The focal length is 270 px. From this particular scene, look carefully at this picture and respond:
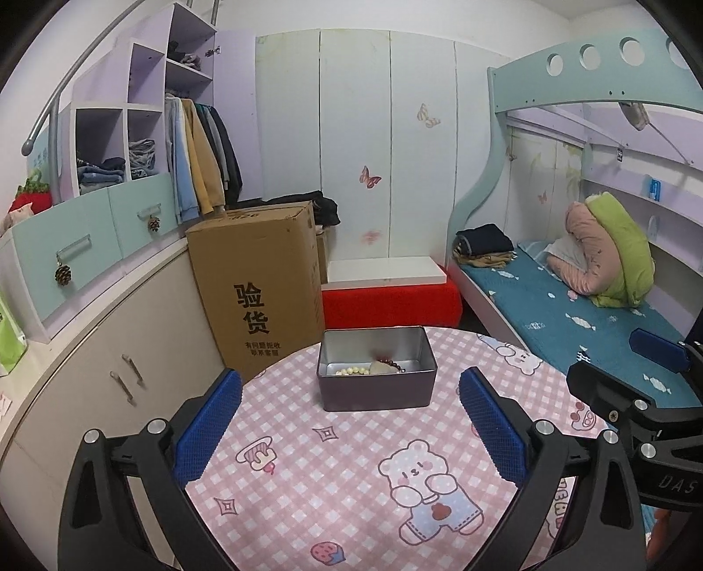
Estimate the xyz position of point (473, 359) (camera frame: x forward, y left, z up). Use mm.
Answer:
(408, -200, -107)

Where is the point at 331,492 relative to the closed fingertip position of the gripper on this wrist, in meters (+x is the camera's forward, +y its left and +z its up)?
(0.104, 0.023, -0.177)

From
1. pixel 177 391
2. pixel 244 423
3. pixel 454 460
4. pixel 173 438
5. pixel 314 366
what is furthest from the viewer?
pixel 177 391

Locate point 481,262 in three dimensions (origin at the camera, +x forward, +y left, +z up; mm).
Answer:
(1408, -729, 179)

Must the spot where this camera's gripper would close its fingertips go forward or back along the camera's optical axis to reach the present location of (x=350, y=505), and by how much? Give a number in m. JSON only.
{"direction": "forward", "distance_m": 0.088}

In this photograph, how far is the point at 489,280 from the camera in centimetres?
129.6

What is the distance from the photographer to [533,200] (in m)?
1.511

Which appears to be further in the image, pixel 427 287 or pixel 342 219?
pixel 342 219

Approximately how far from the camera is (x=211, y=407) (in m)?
0.083

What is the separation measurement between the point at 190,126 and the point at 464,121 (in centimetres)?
147.7

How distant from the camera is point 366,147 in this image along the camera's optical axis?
1.387 m

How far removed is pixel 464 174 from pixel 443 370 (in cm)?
147.6

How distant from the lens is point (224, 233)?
843mm

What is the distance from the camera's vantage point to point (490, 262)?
1402 mm

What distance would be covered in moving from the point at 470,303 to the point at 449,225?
53.8 centimetres

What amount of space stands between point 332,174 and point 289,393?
1.369 meters

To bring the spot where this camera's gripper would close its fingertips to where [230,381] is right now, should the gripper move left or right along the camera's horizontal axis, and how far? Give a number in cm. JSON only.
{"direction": "left", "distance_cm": 5.0}

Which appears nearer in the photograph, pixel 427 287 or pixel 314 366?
pixel 314 366

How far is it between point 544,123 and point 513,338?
1499 millimetres

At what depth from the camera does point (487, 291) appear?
3.992 ft

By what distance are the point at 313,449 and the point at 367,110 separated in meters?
1.580

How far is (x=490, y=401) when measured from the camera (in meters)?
0.084

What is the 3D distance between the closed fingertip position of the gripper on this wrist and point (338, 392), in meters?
0.207

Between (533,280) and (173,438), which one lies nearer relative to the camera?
(173,438)

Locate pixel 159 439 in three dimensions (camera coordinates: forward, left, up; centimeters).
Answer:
(5.8, 5.8, -4.4)

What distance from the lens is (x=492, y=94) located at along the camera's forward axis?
3.837ft

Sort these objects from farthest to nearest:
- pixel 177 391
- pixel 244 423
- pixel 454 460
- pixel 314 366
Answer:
pixel 177 391
pixel 314 366
pixel 244 423
pixel 454 460
